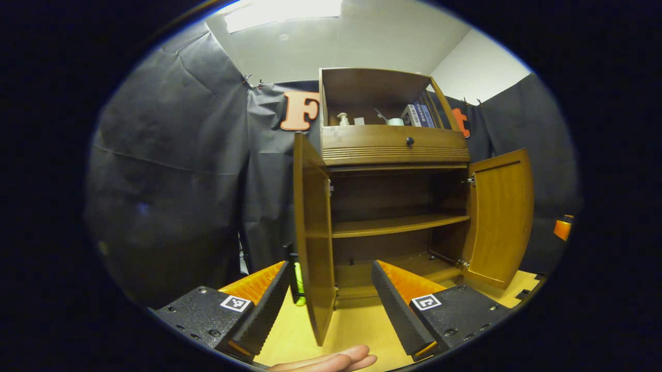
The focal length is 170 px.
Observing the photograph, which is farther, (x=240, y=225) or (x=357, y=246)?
(x=357, y=246)

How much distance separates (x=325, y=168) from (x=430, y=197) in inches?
25.60

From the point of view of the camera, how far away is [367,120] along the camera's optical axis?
794 mm

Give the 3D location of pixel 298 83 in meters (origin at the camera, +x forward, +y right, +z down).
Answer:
(0.834, -0.199, -0.757)

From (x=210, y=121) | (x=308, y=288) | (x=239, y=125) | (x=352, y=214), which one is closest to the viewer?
(x=308, y=288)

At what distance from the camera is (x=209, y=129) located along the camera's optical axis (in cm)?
44.0

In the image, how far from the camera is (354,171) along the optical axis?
1.585ft

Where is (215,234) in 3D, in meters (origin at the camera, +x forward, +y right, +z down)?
(0.453, -0.394, 0.176)

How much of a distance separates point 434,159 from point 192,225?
785 millimetres

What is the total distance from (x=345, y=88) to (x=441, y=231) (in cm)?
94.2

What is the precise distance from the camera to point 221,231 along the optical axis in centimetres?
48.6

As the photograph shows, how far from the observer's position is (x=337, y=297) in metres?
0.491

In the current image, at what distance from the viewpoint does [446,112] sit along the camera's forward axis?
0.507 metres

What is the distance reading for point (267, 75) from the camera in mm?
810

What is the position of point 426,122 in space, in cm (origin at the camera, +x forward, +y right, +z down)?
(65.0, 47.5, -37.5)

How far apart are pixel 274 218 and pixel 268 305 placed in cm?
71.2

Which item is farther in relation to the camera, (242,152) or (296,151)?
(242,152)

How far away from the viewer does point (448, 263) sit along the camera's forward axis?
0.558 m

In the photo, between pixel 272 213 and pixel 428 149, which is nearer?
pixel 428 149

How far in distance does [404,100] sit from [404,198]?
0.616 metres

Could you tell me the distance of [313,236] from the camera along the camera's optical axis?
0.804ft

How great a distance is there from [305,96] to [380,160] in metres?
0.732

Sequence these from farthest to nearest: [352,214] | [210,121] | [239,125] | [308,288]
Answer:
[352,214] → [239,125] → [210,121] → [308,288]
